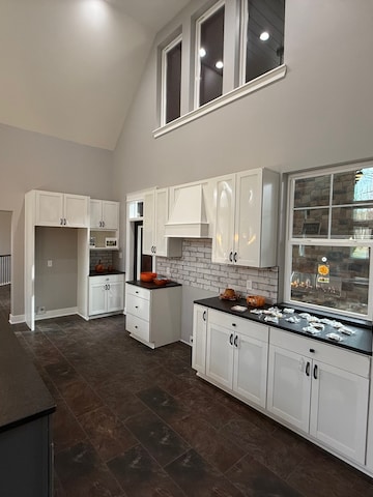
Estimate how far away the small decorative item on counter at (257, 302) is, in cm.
306.2
